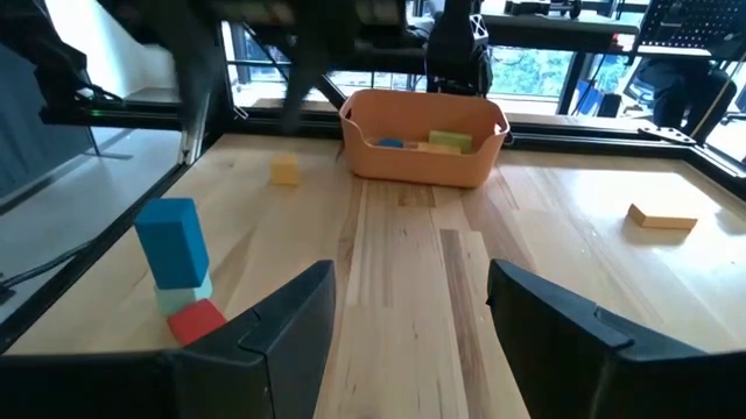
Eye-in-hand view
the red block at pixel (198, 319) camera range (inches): 10.7
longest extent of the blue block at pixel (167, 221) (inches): 2.6
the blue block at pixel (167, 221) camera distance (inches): 9.6
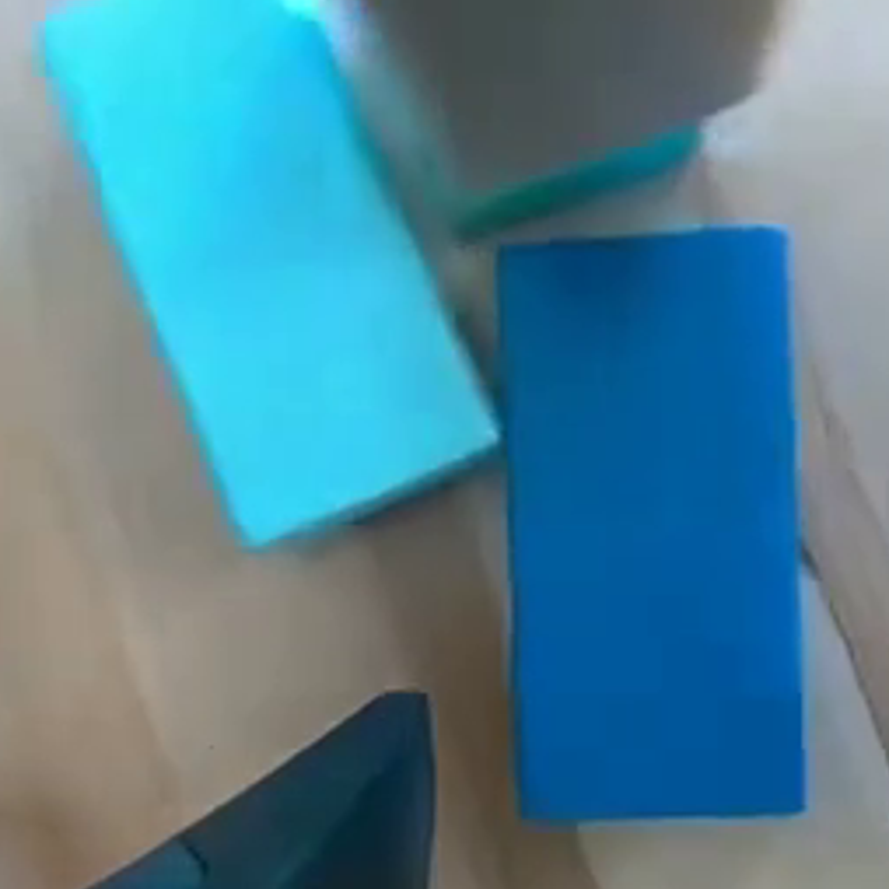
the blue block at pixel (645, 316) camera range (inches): 4.5
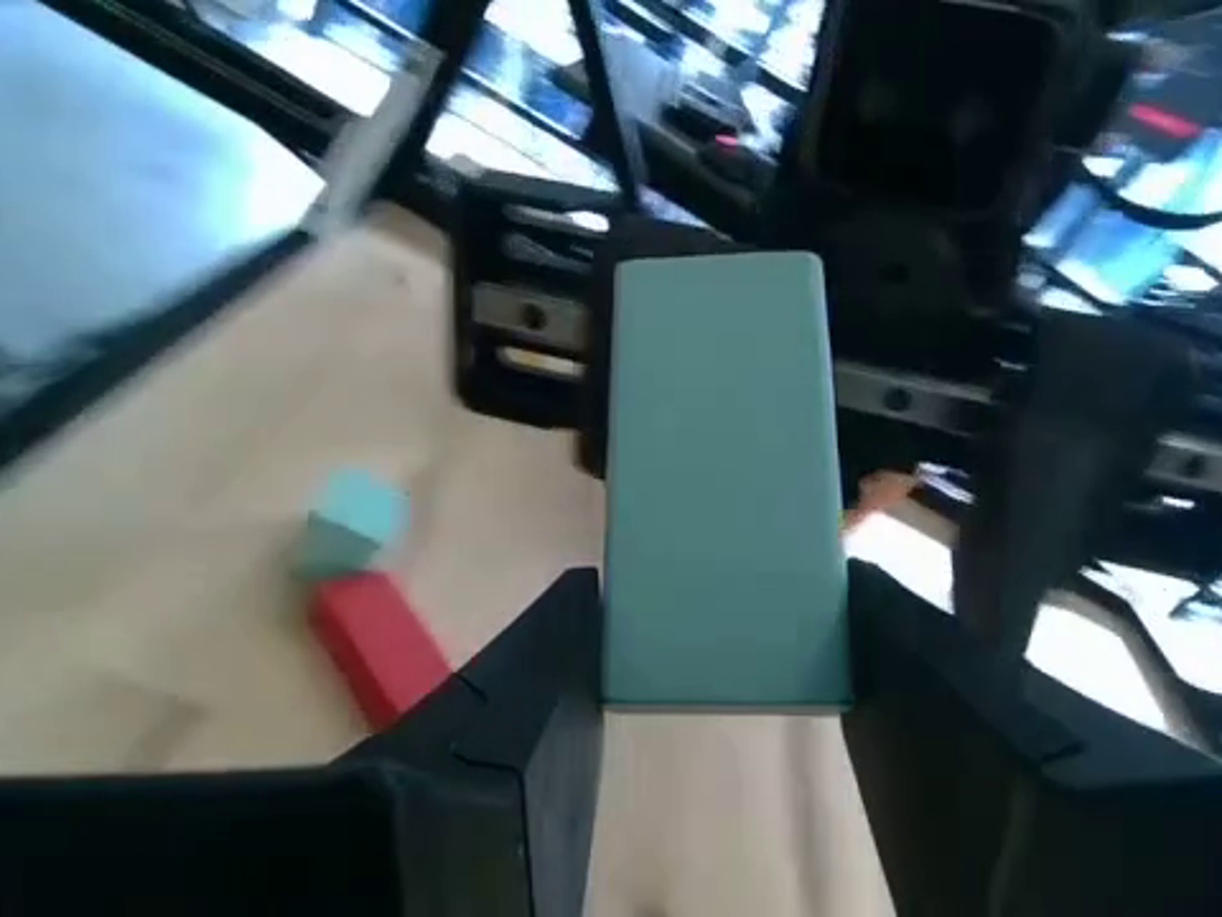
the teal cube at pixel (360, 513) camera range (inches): 11.7
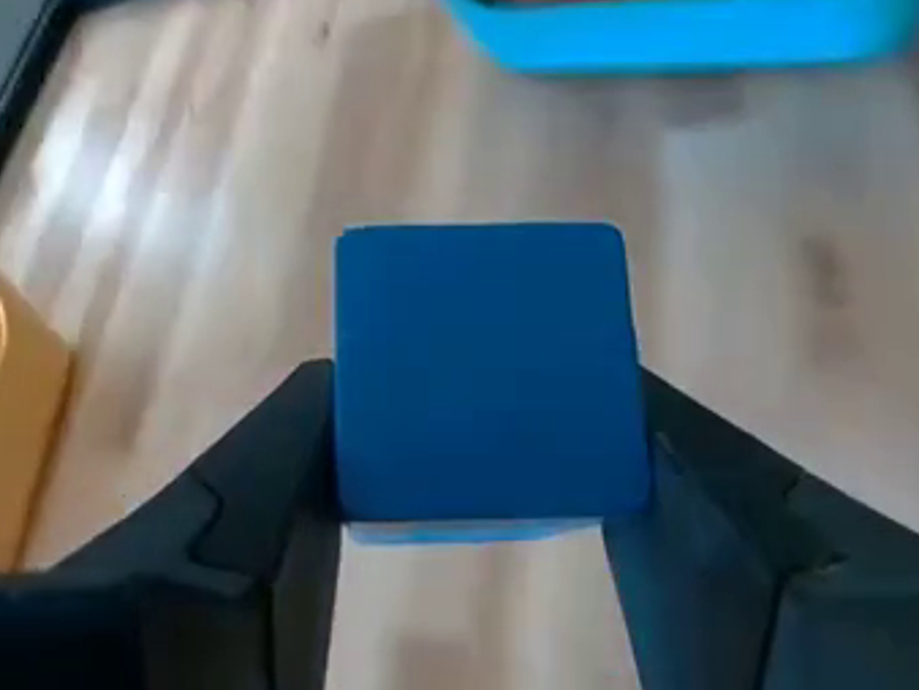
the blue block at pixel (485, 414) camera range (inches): 3.3
